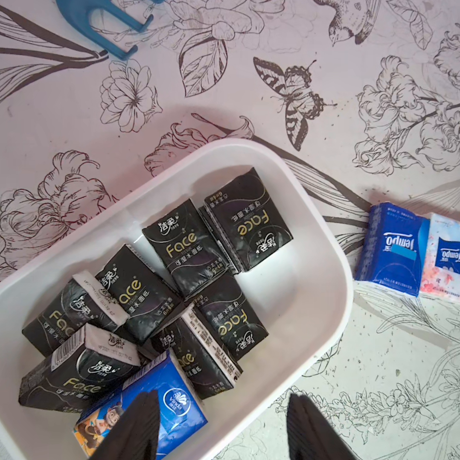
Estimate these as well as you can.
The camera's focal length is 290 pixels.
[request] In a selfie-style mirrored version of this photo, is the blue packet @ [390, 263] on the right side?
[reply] No.
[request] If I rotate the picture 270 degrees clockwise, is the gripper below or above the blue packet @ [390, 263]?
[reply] Below.
